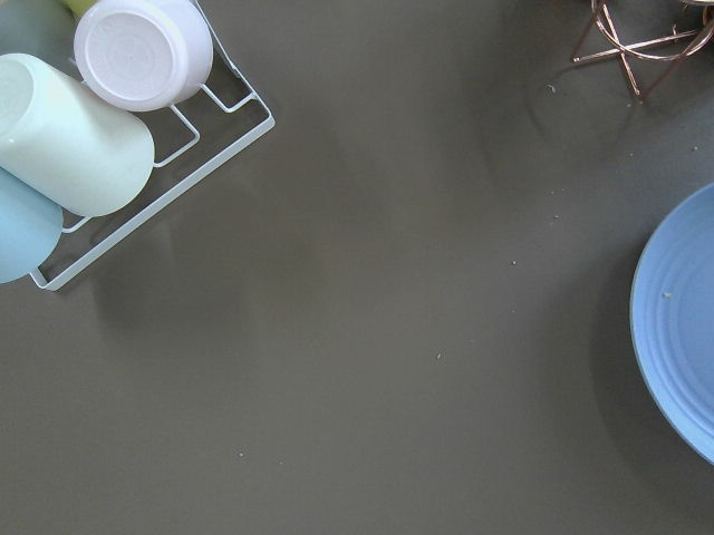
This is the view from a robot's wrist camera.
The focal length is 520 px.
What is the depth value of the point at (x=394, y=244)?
~403 millimeters

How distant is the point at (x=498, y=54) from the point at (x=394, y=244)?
~181 millimeters

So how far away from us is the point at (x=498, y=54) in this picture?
~425 millimeters

